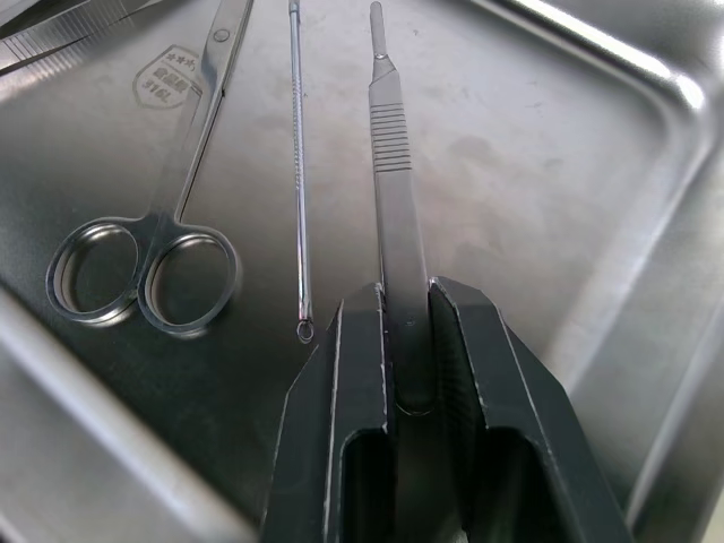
Operator: What distance separates the flat handle seen at <390, 148> from the surface at <346, 326>?
Robot: Best guess: 6.3cm.
Operator: How far do you reckon the surface at <253, 58> is from the surface at <552, 119>?
Robot: Somewhere around 9.5cm.
Operator: The surface at <346, 326> vs the surface at <253, 58>, which is nearer the lens?
Robot: The surface at <346, 326> is in front.
Operator: From this vantage point, how far off is the flat handle seen at <390, 148>?
Robot: I'd estimate 12.1cm.
Operator: If I'm looking through this camera, how far away is the surface at <416, 282>?
Robot: I'd estimate 10.1cm.
Operator: From the camera, how far is the surface at <552, 119>?
Robot: Somewhere near 13.3cm.
